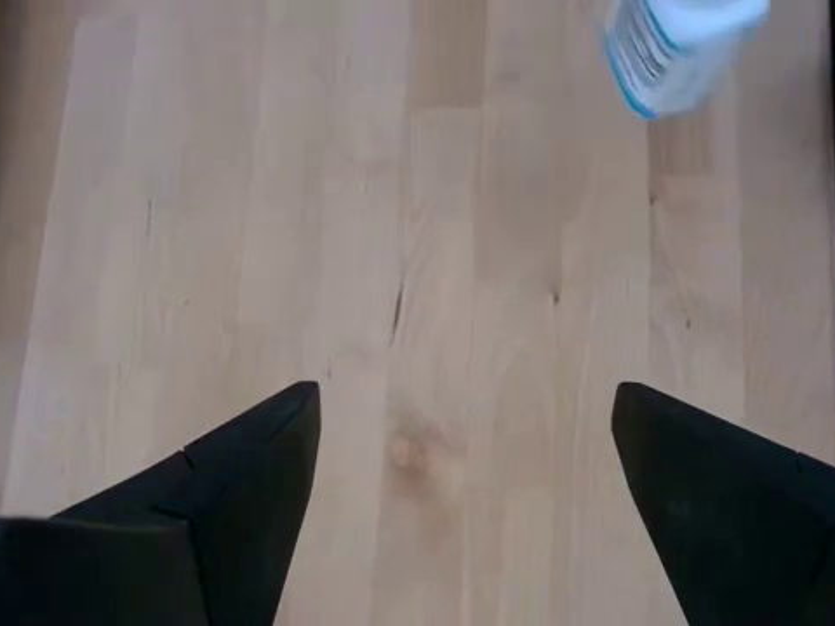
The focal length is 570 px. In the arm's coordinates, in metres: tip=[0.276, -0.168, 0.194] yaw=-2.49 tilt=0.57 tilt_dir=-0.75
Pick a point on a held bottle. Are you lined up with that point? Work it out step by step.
Held bottle: at (670, 42)
Spot straight below the gripper: (476, 432)
Offset right in the image ~ 0.078 m
Offset up in the image ~ 0.140 m
Image right, in the arm's axes = (cos(yaw), sin(yaw)) = (cos(-2.49), sin(-2.49)) = (-0.795, -0.606)
Image up, in the arm's axes = (-sin(yaw), cos(yaw)) = (0.606, -0.795)
Move = offset right * image right + offset up * image up = 0.078 * (-0.795, -0.606) + 0.140 * (0.606, -0.795) = (0.023, -0.159) m
New position = tip + move = (0.276, -0.168) + (0.023, -0.159) = (0.299, -0.327) m
Distance to move = sqrt(0.023**2 + (-0.159)**2) = 0.161 m
Lined up (within 0.02 m)? 0.161 >= 0.02, so no
